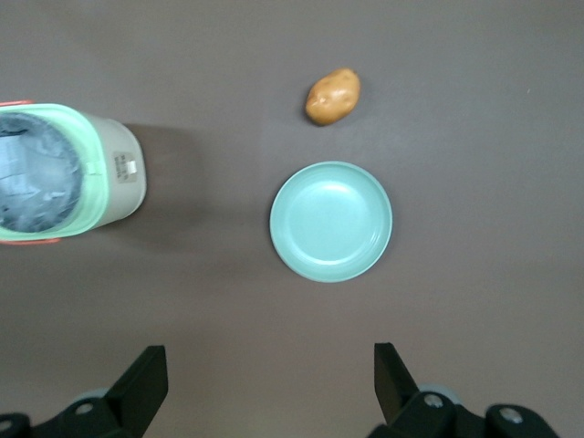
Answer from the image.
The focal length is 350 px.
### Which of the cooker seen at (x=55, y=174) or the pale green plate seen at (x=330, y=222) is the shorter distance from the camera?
The cooker.

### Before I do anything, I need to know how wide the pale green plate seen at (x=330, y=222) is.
8.0 in.

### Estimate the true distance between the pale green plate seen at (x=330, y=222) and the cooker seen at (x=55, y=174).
15.4 in.

